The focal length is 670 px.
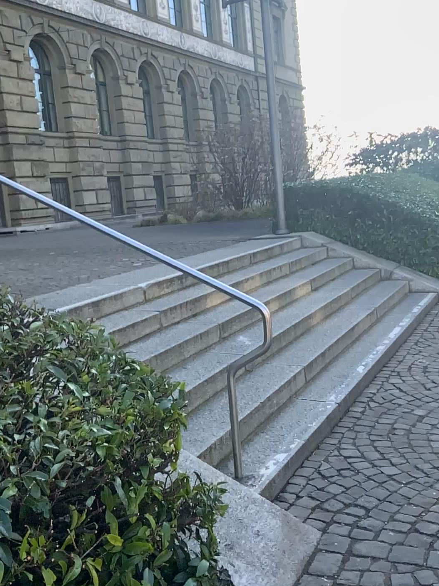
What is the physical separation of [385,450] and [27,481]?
2555 mm

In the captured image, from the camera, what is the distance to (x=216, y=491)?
2.57 metres

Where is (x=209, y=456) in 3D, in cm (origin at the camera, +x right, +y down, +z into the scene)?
(-5, 83, 347)

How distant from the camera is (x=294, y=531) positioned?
3.09m

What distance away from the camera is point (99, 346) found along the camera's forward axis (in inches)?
102

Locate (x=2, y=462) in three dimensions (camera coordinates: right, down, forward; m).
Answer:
(-0.59, 0.46, 1.84)

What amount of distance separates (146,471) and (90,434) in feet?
0.91

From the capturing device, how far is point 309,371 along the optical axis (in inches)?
197

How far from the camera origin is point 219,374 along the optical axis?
434cm

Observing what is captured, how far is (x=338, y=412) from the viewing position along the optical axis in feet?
14.6

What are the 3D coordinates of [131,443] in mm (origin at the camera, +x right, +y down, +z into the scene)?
(-292, 496, 2235)

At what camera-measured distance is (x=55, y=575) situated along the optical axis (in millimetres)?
1912

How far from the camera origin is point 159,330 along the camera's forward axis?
4.79 m

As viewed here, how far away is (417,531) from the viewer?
302 cm
